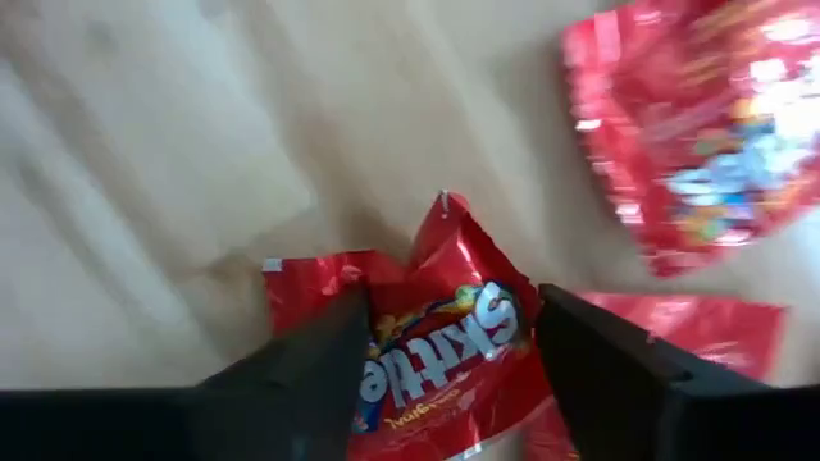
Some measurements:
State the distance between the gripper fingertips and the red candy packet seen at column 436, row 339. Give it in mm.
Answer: 18 mm
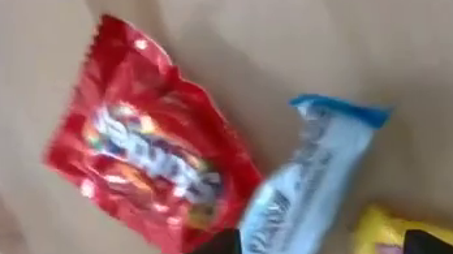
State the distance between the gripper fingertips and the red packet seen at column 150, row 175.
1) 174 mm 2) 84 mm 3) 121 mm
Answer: 2)
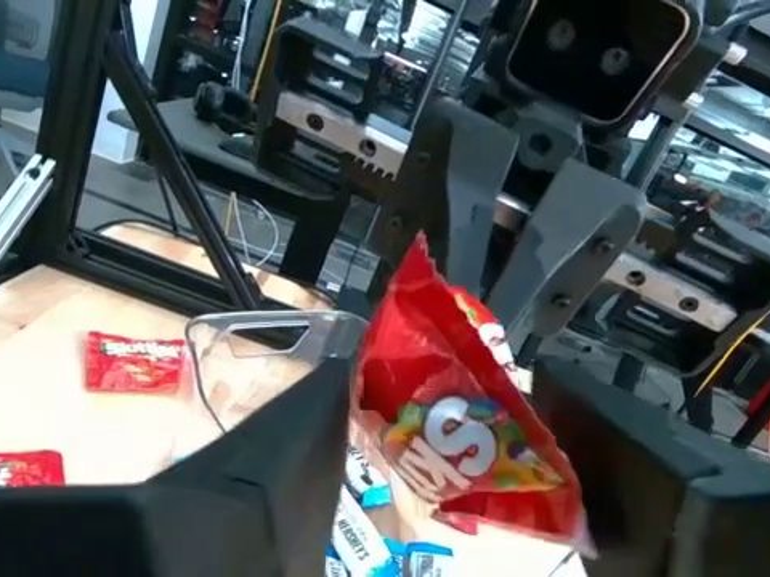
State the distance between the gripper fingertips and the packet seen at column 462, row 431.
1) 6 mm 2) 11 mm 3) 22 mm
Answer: 3)
